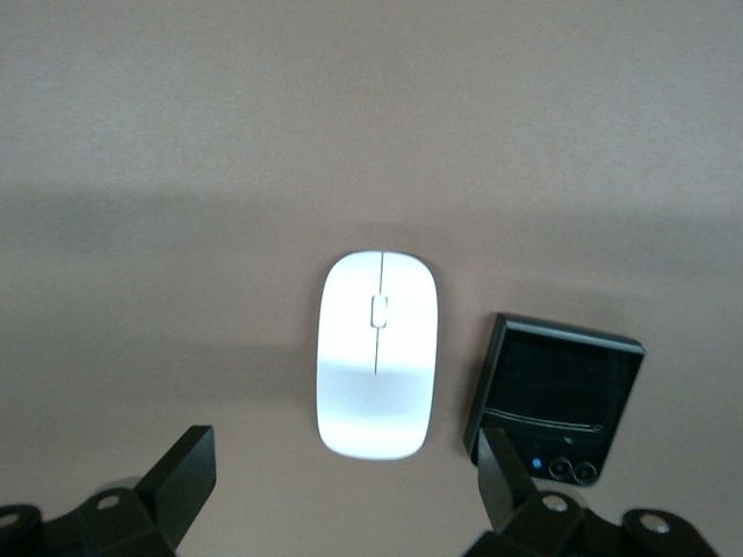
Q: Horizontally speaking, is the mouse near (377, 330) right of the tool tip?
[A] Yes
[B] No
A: [A]
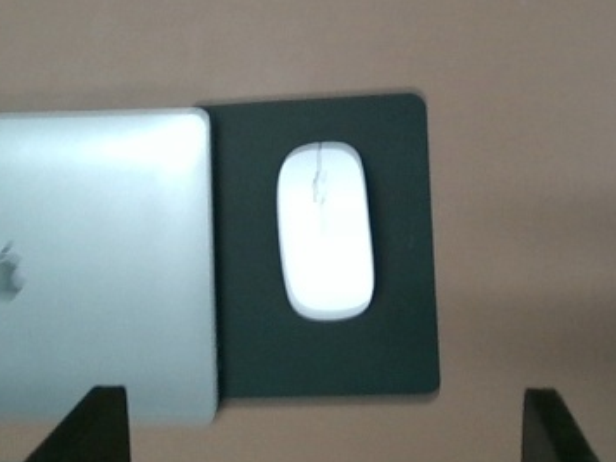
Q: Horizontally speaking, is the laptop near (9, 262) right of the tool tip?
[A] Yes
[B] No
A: [B]
